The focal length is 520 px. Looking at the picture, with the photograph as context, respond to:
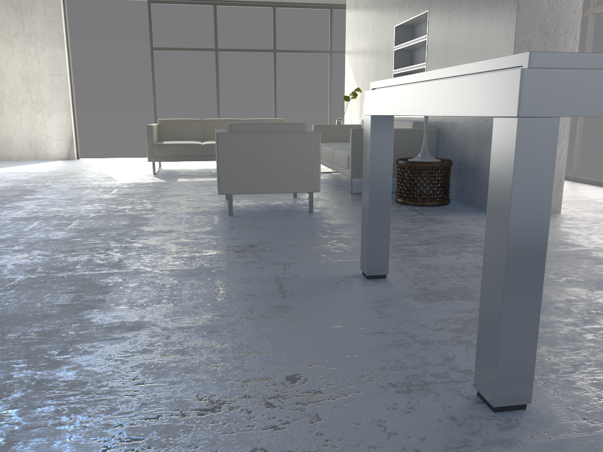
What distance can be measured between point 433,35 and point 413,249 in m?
2.80

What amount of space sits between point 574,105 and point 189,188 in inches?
171

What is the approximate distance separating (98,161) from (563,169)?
261 inches

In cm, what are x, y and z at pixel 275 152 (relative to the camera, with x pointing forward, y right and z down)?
(374, -18, -53)

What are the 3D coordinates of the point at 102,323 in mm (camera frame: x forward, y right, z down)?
(1840, -700, 345)

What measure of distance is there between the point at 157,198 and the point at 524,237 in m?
3.83

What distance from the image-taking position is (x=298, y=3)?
338 inches

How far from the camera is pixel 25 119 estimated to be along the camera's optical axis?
26.7 ft

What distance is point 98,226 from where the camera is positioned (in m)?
3.42

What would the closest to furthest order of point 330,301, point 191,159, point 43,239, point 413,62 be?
point 330,301
point 43,239
point 413,62
point 191,159

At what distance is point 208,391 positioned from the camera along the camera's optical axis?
1.39 meters

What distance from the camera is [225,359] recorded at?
5.15 ft

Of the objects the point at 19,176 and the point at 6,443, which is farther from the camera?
the point at 19,176

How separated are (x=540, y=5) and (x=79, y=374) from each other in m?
3.58

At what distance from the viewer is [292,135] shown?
3731 mm

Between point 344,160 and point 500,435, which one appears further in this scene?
point 344,160

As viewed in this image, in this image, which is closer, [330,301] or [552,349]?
[552,349]

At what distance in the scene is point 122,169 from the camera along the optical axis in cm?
689

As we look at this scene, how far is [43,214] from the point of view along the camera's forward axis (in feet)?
12.6

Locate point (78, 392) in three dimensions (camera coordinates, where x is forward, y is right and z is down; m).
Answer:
(1.39, -0.59, 0.44)

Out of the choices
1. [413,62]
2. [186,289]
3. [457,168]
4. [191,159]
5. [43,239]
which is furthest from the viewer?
[191,159]

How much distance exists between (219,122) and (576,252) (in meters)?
5.09

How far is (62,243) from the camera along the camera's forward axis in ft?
9.75
